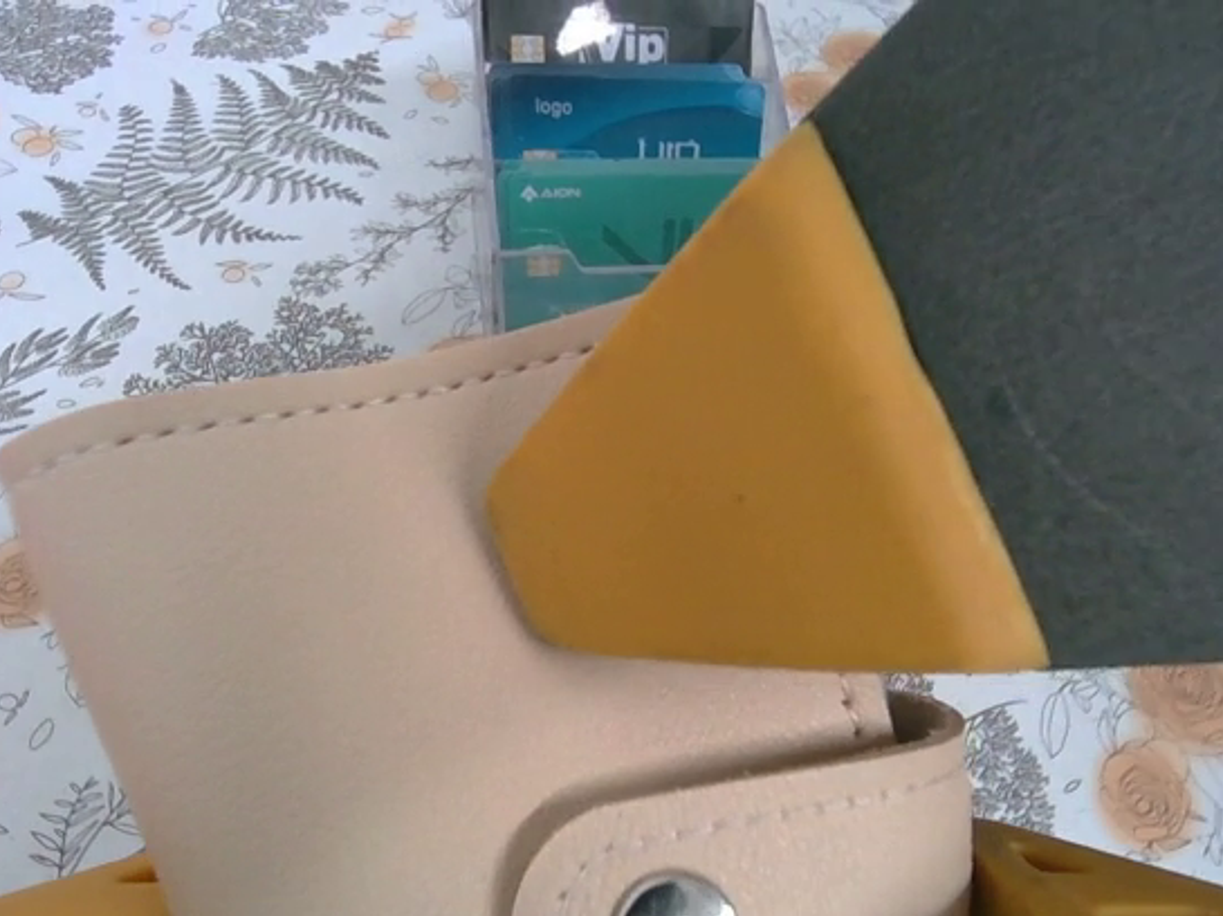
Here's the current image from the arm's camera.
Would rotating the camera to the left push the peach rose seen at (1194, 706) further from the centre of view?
yes
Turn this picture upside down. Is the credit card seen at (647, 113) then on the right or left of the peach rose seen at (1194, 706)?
right
